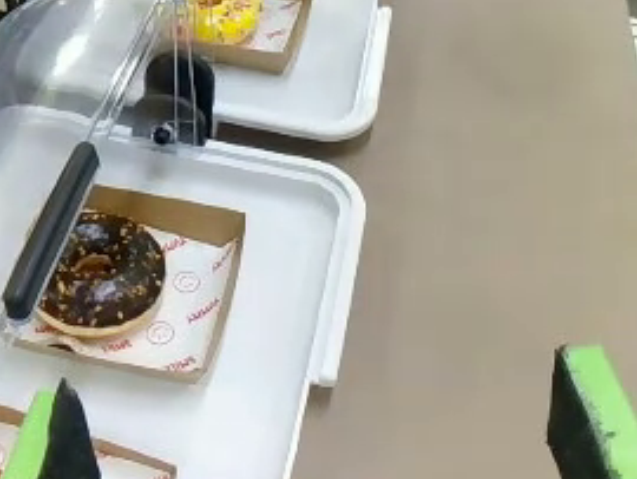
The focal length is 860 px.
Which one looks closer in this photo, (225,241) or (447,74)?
(225,241)

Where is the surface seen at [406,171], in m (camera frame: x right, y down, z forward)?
(0.077, -0.058, 0.736)

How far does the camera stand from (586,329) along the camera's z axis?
2.182 feet

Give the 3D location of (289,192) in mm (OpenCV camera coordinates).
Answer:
(-23, -37, 682)

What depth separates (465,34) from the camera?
90.4cm

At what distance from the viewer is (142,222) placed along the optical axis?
62.5cm

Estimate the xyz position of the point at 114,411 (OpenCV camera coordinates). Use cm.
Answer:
(-12.5, 10.9, 51.7)

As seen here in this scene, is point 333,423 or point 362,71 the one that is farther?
point 362,71

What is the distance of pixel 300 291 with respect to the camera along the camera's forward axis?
0.621 metres

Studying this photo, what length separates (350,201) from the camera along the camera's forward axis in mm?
678

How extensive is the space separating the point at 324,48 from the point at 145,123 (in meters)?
0.228

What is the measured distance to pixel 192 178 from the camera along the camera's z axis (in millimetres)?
666

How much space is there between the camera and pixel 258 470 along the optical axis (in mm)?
520

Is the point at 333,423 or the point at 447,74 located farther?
the point at 447,74

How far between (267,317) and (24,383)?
0.573ft

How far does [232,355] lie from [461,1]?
21.93 inches

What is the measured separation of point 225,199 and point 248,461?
0.731ft

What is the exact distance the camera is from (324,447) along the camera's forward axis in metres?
0.545

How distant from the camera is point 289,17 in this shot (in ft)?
2.785

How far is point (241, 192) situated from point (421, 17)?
35.3 centimetres

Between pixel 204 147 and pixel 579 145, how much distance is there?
37.6cm
